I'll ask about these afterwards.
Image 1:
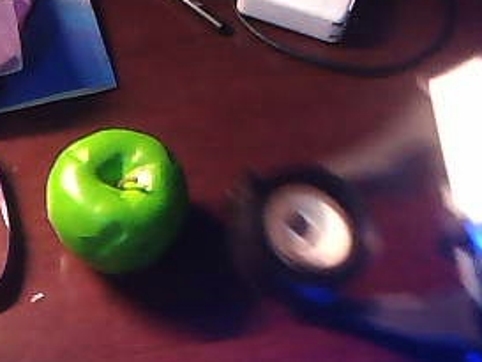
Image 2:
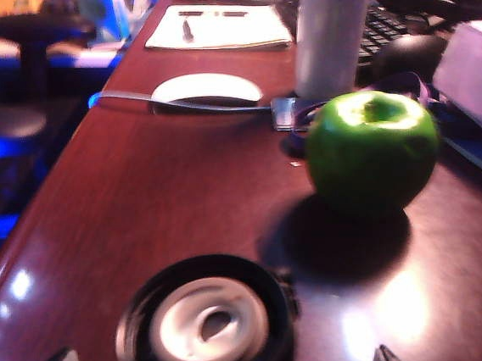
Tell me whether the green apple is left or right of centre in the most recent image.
Right.
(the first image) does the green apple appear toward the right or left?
Left.
